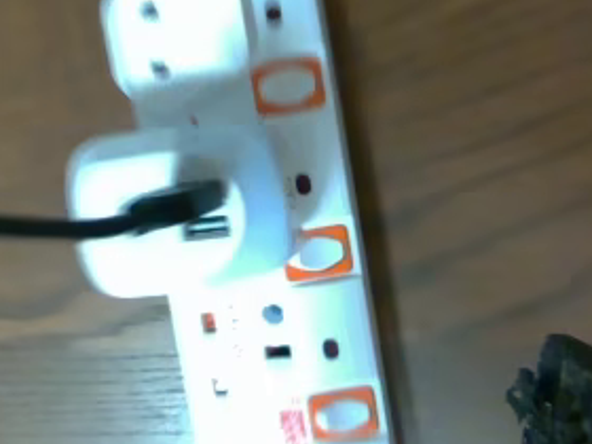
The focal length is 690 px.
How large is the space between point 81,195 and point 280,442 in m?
0.109

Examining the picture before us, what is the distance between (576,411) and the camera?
0.307 feet

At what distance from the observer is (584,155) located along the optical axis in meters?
0.239

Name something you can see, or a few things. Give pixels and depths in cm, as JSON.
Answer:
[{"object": "socket", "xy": [282, 305], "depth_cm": 23.5}]

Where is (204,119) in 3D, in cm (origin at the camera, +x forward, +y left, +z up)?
(21.9, 3.0, 3.3)

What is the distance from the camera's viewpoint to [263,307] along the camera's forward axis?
236 mm

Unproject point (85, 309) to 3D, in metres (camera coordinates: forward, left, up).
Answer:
(0.277, 0.087, -0.037)

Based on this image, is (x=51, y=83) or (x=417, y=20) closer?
(x=417, y=20)

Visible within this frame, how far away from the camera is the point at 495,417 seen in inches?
10.13

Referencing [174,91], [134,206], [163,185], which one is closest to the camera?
[134,206]

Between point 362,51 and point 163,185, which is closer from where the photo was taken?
point 163,185

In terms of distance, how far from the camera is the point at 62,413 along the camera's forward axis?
28.9 centimetres

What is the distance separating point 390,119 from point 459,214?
4.0 centimetres

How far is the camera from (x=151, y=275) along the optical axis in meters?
0.209

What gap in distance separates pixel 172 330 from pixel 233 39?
0.399 ft

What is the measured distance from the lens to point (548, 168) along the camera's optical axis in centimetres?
24.1

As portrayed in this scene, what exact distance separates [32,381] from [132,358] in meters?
0.050

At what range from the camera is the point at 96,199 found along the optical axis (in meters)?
0.203
